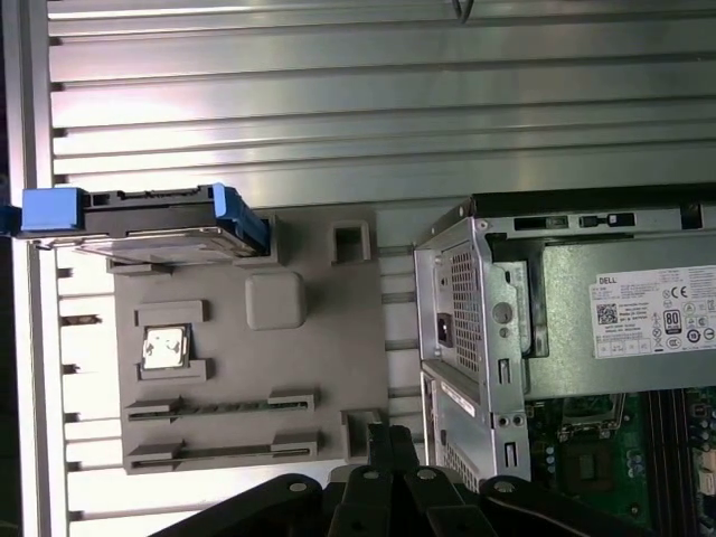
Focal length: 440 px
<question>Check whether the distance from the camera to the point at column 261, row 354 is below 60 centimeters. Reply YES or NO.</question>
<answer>YES</answer>
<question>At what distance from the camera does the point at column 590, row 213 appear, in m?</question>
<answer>0.213 meters</answer>
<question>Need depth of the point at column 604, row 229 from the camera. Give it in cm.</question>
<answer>21.3 centimeters</answer>
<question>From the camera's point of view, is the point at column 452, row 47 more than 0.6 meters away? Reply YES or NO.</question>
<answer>NO</answer>
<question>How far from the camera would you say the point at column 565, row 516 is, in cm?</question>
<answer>9.2 centimeters</answer>
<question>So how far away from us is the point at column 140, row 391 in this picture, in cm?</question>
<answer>35.9 centimeters</answer>
